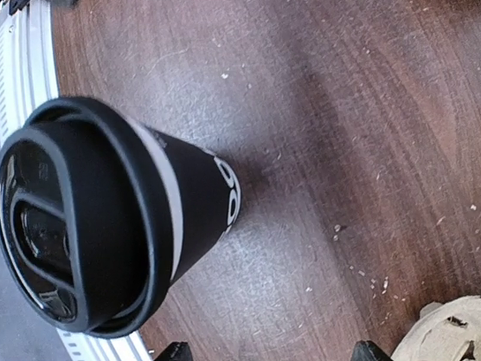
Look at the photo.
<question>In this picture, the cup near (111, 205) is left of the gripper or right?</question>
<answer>Left.</answer>
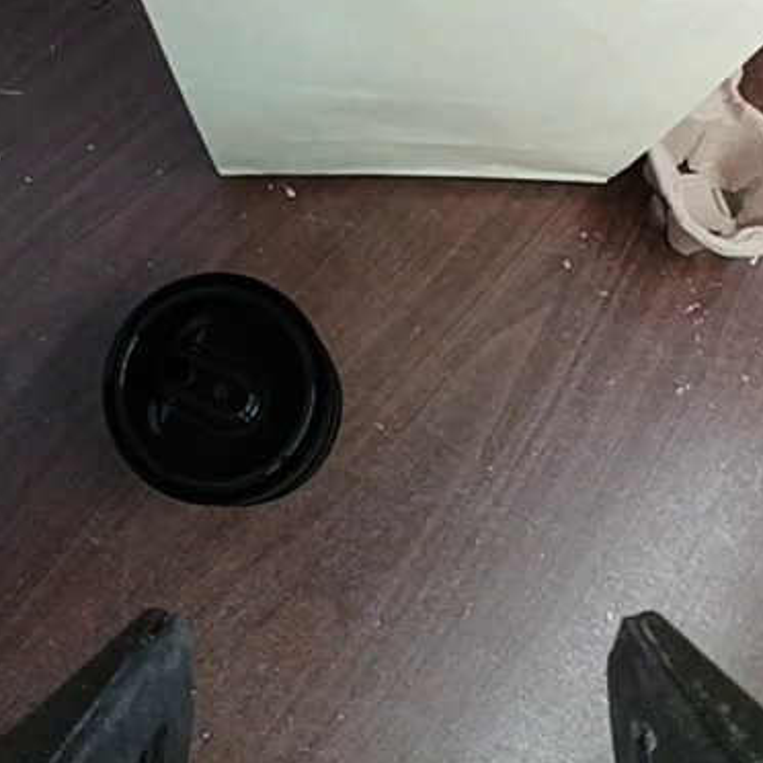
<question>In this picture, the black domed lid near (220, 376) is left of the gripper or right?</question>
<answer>Left.</answer>
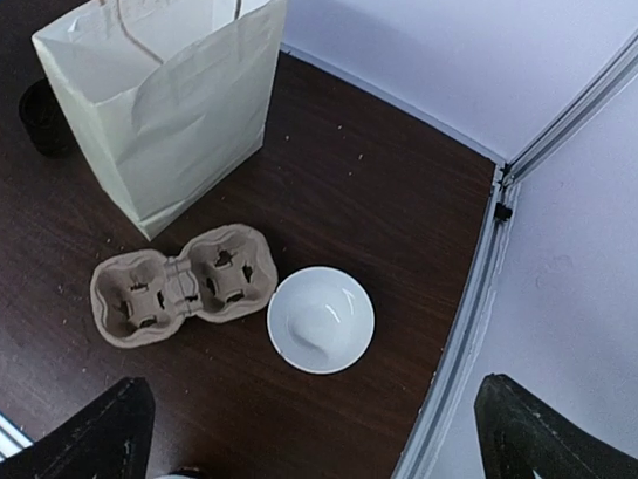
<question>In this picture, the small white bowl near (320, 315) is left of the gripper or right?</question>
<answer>Right.</answer>
